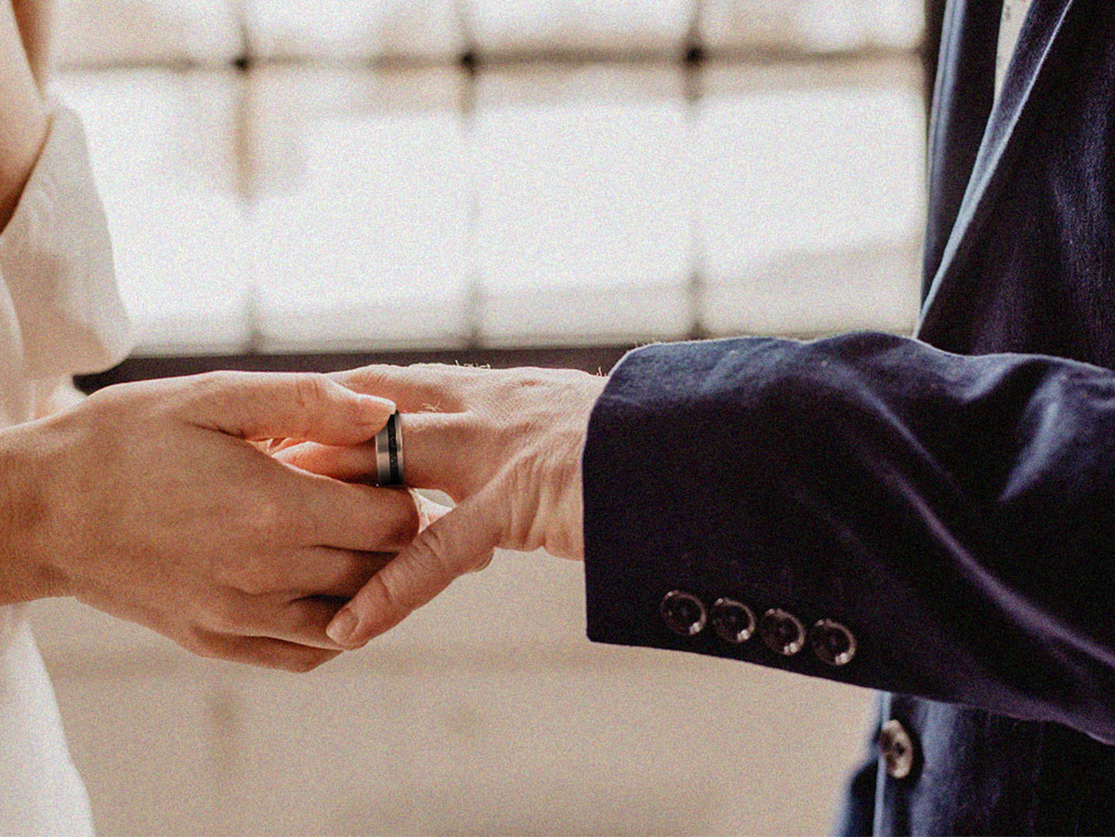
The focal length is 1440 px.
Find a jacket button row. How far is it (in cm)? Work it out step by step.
Pixel: (765, 626)
Edge pixels: (661, 606), (856, 648)
Span in pixels = √((856 − 661)² + (648 − 606)²) = 199 px
Actual span ≈ 6.1 cm
Distance = focal length × actual span ÷ span in pixels = 1440 × 6.1 ÷ 199 = 44.1 cm
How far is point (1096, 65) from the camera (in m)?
0.483
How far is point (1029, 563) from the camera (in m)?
0.419
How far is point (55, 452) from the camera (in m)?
0.503
